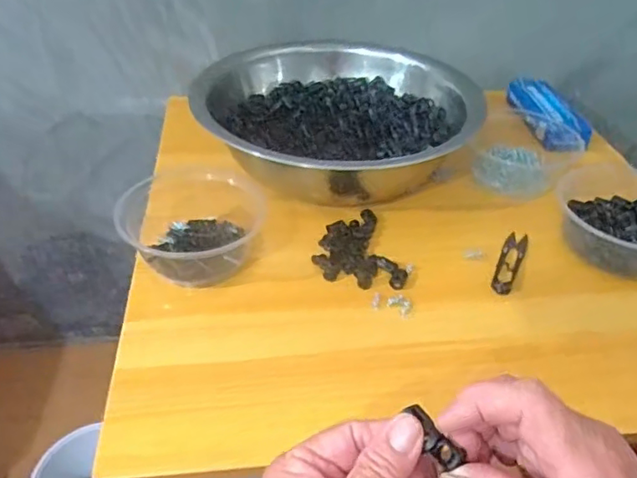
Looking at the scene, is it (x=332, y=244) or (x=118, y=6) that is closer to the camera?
(x=332, y=244)

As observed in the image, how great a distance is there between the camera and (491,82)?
34.07 inches

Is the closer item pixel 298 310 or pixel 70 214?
pixel 298 310

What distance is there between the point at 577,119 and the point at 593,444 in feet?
2.07

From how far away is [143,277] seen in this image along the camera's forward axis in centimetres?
53.7

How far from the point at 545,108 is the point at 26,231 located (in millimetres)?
837

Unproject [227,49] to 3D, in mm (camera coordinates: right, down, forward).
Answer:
(-128, -267, 806)

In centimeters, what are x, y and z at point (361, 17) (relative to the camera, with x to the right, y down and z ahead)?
(5.9, -30.4, 78.2)

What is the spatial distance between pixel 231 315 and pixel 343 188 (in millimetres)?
191

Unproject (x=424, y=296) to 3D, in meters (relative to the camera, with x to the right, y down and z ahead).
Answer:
(0.097, 0.053, 0.526)

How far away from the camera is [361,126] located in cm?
73.9

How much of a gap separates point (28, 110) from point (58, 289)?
357mm

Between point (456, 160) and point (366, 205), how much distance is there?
12.8 cm

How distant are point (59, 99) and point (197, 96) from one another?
29.1cm

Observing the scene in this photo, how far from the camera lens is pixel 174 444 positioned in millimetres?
398

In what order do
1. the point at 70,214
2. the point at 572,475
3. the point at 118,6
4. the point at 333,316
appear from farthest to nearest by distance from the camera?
the point at 70,214 > the point at 118,6 > the point at 333,316 > the point at 572,475

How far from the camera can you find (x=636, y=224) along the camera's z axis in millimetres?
581

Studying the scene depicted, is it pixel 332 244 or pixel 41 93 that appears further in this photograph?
pixel 41 93

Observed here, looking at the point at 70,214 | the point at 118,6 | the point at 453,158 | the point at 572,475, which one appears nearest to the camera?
the point at 572,475

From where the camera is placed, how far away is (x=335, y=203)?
61.5 cm

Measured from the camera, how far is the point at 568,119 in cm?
74.7

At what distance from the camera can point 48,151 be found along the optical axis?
2.812ft

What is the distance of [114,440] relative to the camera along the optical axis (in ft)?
1.31
